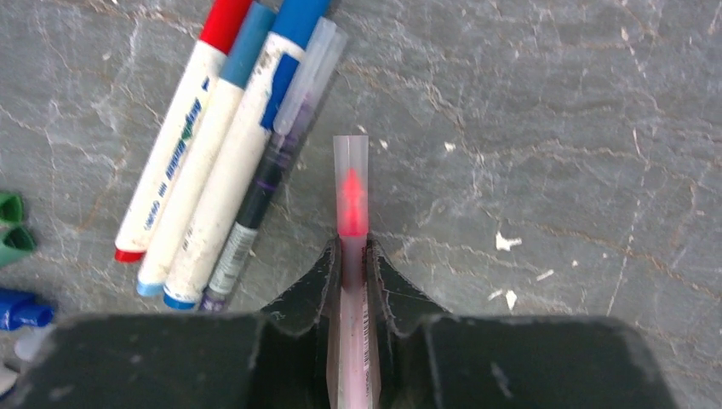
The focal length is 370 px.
> Depth estimate for point (127, 152), please.
15.0 cm
> Point (322, 235) is how far from the camera?
15.4 cm
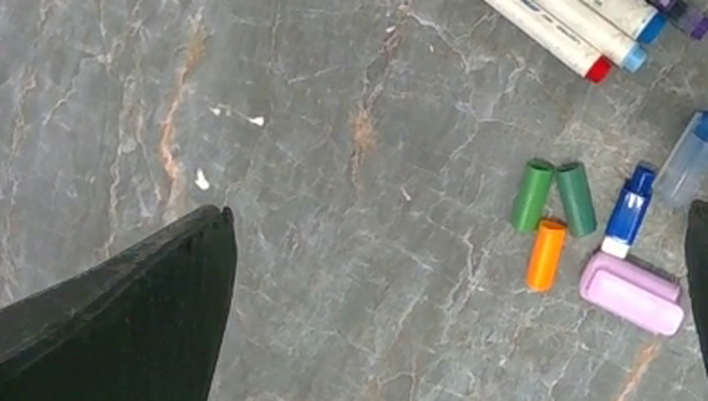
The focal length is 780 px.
> Depth estimate for point (517, 354), please.
37.2 cm
> Point (479, 49) is how far from the camera?
34.6 cm
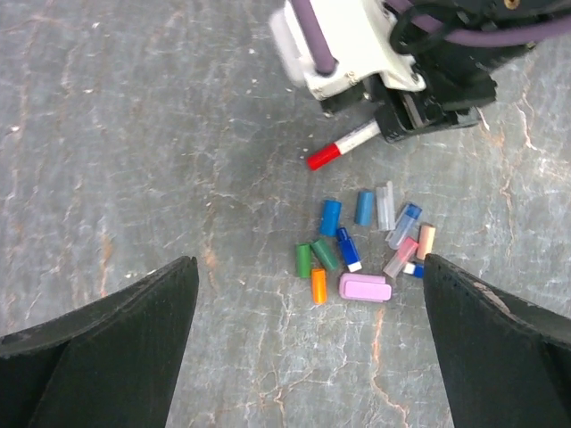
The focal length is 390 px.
> Depth estimate for point (411, 382), please.
35.7 cm
> Point (412, 251) is how far from the camera?
33.9 cm
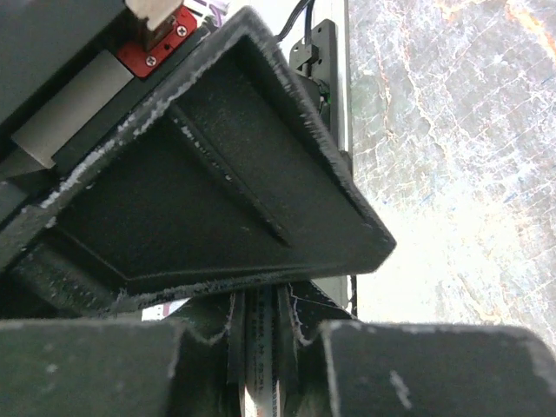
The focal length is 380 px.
> Depth estimate for point (53, 40), please.
6.2 cm
> Point (215, 311) is how far from the camera?
8.2 cm
